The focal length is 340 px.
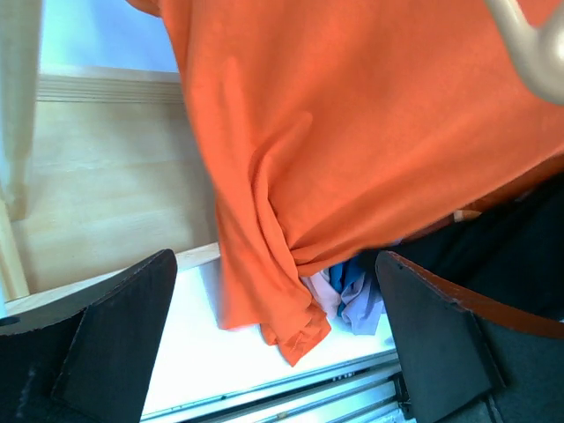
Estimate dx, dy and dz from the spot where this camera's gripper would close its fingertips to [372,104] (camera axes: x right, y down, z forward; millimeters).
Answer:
(75, -109, 130)

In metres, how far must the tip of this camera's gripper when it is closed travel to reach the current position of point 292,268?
0.289

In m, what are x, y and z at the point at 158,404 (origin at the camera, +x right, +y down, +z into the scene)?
(-0.129, 0.196, 0.350)

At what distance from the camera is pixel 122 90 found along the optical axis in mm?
399

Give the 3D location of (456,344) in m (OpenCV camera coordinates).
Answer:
(0.043, 0.032, 0.084)

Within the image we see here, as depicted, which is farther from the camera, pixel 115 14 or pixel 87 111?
pixel 115 14

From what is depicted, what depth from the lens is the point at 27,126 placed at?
0.664ft

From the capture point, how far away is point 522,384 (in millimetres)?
62

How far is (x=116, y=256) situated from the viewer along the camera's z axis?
1.198ft

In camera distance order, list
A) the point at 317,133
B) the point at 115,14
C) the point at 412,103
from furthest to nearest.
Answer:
the point at 115,14 → the point at 317,133 → the point at 412,103

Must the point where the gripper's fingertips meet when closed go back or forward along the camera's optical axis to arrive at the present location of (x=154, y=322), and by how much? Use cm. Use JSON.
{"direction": "back", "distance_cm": 2.7}

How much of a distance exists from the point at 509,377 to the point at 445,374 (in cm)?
2.7

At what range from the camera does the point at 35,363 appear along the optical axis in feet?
0.208

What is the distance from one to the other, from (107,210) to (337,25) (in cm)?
29.4

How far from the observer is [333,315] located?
512 millimetres

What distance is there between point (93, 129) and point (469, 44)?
378mm

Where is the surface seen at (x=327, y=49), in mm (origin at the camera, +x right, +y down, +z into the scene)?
(34, -126, 260)

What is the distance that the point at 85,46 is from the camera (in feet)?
1.379

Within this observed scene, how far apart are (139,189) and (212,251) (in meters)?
0.116

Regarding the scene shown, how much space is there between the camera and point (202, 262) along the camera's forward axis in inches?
14.97

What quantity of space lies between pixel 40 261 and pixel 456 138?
15.23 inches

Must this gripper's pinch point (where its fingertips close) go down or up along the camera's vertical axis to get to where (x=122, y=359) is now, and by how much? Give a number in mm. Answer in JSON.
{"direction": "down", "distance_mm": 22}

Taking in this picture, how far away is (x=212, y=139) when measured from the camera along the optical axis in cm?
32.1

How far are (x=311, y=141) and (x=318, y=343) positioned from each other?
290 millimetres

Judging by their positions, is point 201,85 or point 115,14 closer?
point 201,85

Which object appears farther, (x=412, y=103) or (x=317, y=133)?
(x=317, y=133)

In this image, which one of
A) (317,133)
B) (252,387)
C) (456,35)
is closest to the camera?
(456,35)
